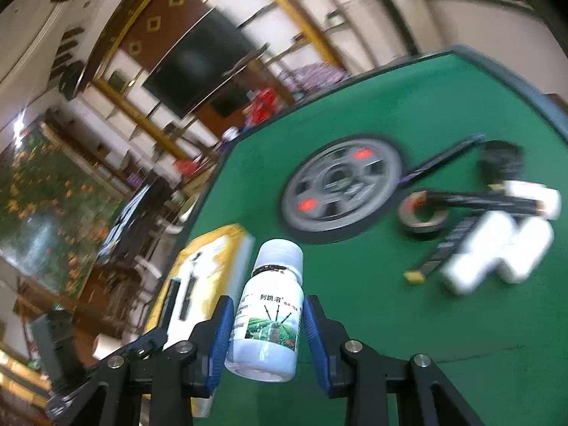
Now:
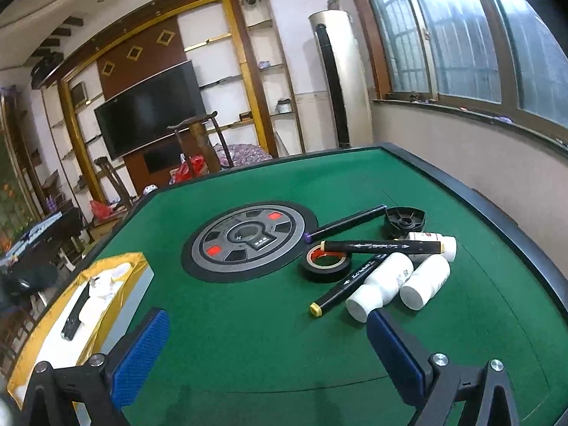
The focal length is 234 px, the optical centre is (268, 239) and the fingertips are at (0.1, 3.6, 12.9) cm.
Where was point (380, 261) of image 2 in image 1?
[480, 217]
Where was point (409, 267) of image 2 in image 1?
[510, 227]
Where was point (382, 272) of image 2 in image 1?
[480, 238]
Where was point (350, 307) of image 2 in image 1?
[449, 277]
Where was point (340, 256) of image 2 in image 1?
[438, 209]
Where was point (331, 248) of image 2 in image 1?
[428, 199]
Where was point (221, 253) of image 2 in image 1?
[315, 207]
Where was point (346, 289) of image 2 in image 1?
[446, 253]
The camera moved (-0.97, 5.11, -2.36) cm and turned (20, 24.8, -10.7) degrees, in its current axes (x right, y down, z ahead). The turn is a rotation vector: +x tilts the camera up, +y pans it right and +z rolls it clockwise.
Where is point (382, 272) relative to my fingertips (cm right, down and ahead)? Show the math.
Same point in image 1: (480, 238)
Lens distortion: significant, but it mostly cancels in the depth
Without the rotation = (480, 238) rotated by (-20, -24.8, 10.7) degrees = (340, 340)
Shift in y = 340 - 272 = 68 px
Pixels from centre = 340 - 239 = 101 px
Depth = (focal length * move down - pixels from centre * move ahead) / shift = (234 * 5.11 - 101 * (-2.36)) / 68 = (1195.74 - (-238.36)) / 68 = 1434.1 / 68 = 21.1 cm
Right of the camera ≈ 11.2 cm
Down from the camera ≈ 3.2 cm
Offset = (right, down, depth) - fingertips = (11.2, 3.2, 21.1) - (0.1, 3.6, 12.9) = (11.1, -0.4, 8.2) cm
Between the fingers? no
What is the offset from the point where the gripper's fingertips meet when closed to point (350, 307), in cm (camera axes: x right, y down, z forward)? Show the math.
Same point in image 1: (449, 277)
Lens distortion: too large to triangulate
Depth ≈ 20.3 cm
Right of the camera ≈ 7.7 cm
Down from the camera ≈ 6.3 cm
Offset = (right, down, depth) - fingertips = (7.7, 6.3, 20.3) - (0.1, 3.6, 12.9) = (7.6, 2.7, 7.4) cm
Between the fingers? no
